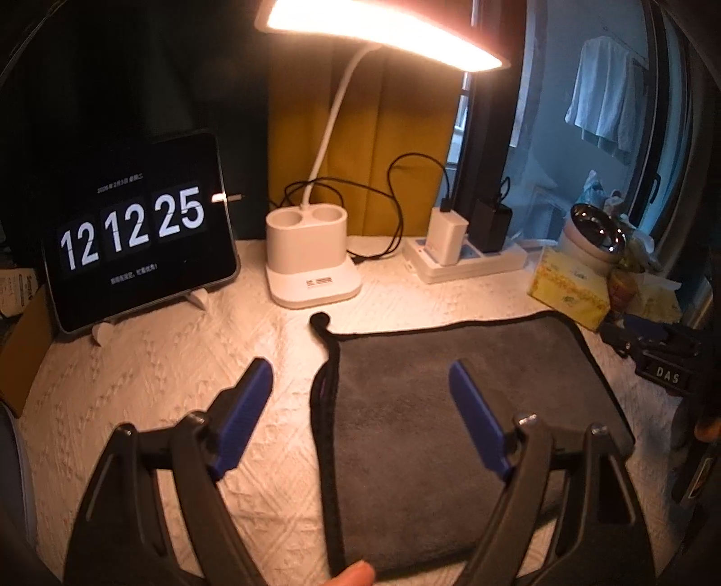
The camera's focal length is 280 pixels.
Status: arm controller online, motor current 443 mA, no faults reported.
Query: Determine the distance from the tablet clock seen at [135, 230] to the power strip seen at [464, 266]. I need it in inches.
Result: About 15.6 inches.
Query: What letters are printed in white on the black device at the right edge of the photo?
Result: DAS
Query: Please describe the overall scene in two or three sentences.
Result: A dark grey cloth with a black edge lies on a table with a pale, textured covering, and two black gripper jaws with blue pads reach in from the bottom. Behind it are a tablet on a stand, a lit lamp with a white base and some chargers. A yellow curtain hangs at the back, and white cloth hangs beyond the glass on the right.
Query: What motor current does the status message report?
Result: 443 mA
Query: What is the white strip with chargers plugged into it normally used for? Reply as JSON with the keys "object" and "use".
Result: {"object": "power strip", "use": "supplying electricity to several plugged-in devices at once"}
